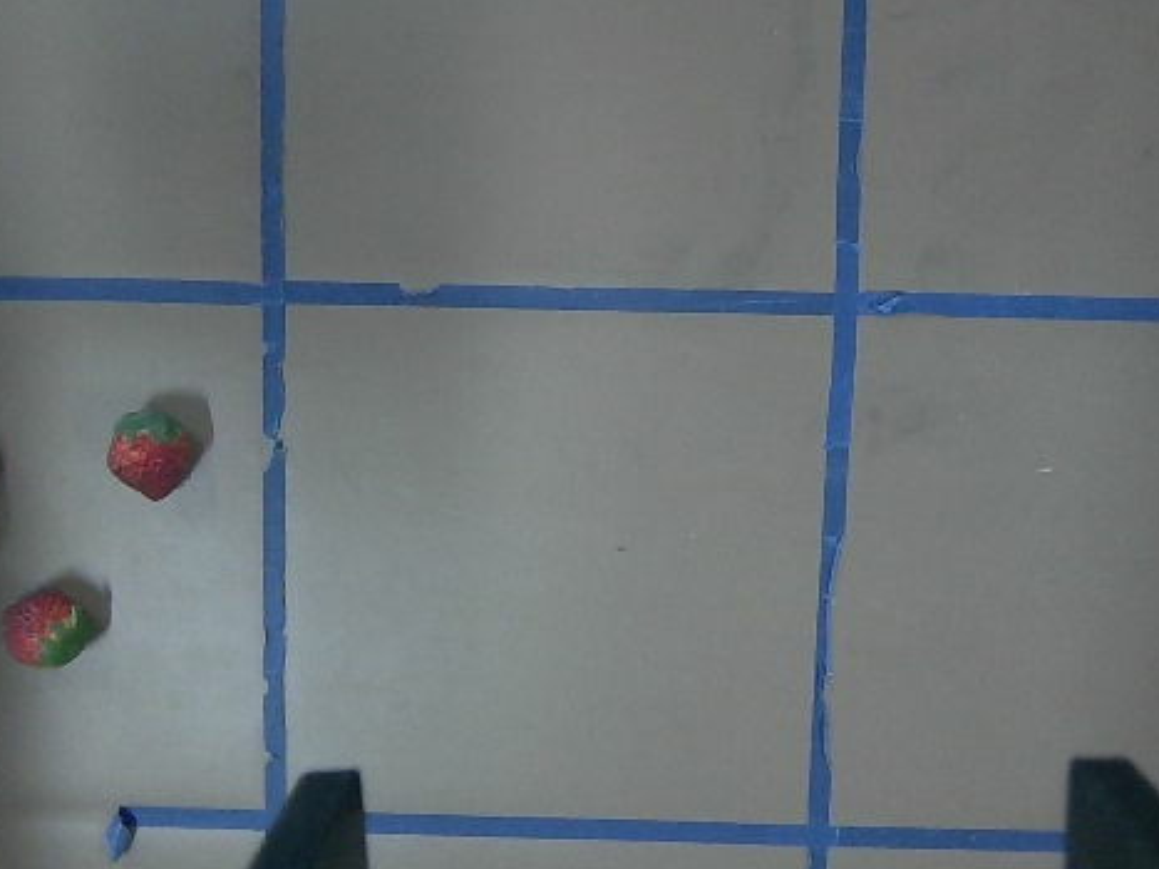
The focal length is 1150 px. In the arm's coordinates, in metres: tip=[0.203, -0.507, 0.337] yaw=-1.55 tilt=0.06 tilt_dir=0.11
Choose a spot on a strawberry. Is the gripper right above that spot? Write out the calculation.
Strawberry: pixel (152, 458)
Where the gripper would land: (663, 475)
Gap right in the picture ≈ -0.208 m
Gap up in the picture ≈ 0.015 m
Picture right, in the arm's axes = (cos(yaw), sin(yaw)) = (cos(-1.55), sin(-1.55)) = (0.021, -1.000)
Picture up, in the arm's axes = (-sin(yaw), cos(yaw)) = (1.000, 0.021)
Move = gap right × picture right + gap up × picture up = -0.208 × (0.021, -1.000) + 0.015 × (1.000, 0.021) = (0.011, 0.208) m
Target = tip + move = (0.203, -0.507) + (0.011, 0.208) = (0.214, -0.299) m
Length of the move = √(0.011² + 0.208²) = 0.208 m
Lined up (within 0.02 m)? 0.208 ≥ 0.02, so no
